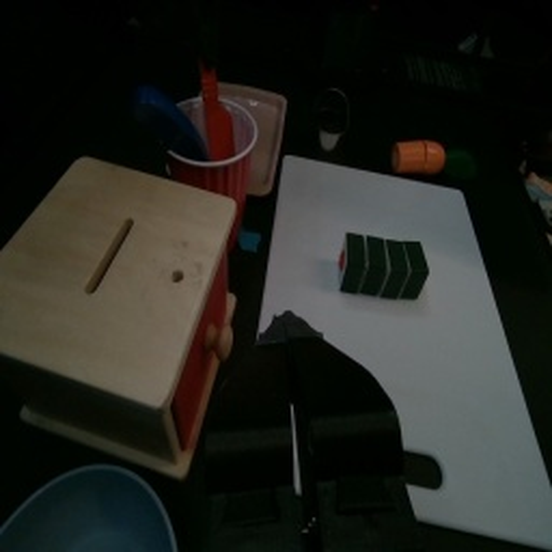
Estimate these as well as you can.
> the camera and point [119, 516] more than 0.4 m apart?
No.
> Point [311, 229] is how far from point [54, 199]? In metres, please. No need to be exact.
Approximately 0.29 m.
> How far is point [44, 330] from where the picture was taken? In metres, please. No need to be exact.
Approximately 0.21 m.
